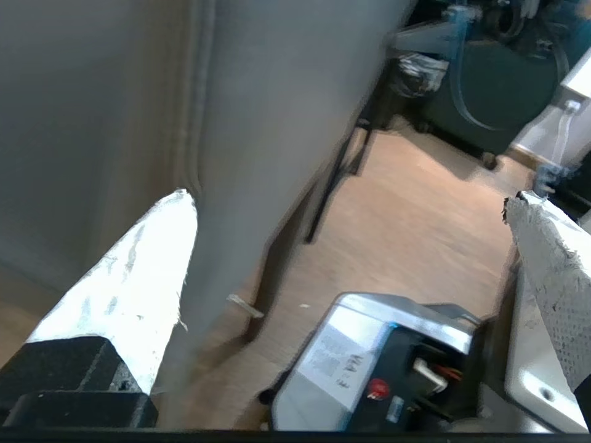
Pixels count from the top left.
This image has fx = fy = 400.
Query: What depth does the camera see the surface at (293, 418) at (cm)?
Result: Around 59.6 centimetres.
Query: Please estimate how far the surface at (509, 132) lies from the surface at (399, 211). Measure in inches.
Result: Roughly 24.6 inches in a straight line.
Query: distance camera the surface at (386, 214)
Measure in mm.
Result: Somewhere near 1319 millimetres.
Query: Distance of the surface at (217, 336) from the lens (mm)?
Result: It's about 863 millimetres away.
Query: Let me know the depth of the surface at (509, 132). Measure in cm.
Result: Roughly 155.0 centimetres from the viewpoint.
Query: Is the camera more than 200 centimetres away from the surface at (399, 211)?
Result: No.
